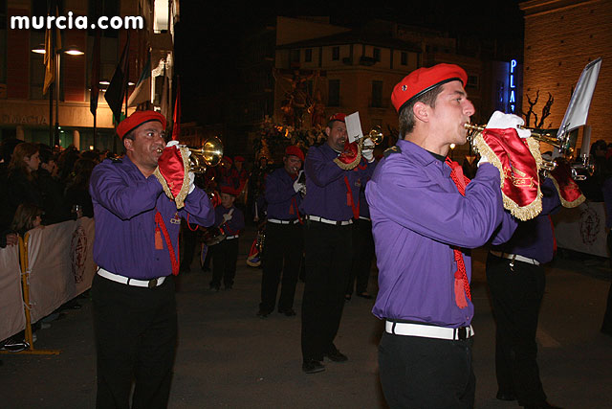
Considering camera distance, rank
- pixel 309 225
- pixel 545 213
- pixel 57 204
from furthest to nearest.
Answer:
pixel 57 204, pixel 309 225, pixel 545 213

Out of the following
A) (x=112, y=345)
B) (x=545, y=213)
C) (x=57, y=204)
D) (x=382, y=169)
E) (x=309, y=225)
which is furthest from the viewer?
(x=57, y=204)

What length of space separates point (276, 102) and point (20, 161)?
4989 cm

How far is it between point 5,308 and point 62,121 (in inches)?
1126

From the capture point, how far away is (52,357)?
21.9ft

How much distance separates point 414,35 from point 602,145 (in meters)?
52.1

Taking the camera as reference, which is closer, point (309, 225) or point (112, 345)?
point (112, 345)

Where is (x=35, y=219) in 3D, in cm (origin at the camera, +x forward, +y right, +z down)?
(743, -321, 18)

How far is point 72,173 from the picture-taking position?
11.2 m

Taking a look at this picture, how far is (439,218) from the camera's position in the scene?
2541 mm

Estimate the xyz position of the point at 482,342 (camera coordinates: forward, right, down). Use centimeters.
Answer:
(728, 205, 160)

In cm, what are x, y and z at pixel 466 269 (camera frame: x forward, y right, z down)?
(292, 75, 30)

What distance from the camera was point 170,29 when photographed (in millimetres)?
38719

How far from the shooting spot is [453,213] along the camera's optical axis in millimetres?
2514

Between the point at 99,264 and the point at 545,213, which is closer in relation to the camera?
the point at 99,264

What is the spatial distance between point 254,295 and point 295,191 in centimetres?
214

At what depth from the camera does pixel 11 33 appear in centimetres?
3344

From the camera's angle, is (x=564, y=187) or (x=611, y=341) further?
(x=611, y=341)

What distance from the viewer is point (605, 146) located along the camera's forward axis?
39.7 ft

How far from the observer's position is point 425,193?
8.52ft

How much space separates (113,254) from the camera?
4086 mm

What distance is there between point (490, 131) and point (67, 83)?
3407 centimetres

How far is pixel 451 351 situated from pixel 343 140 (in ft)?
13.5
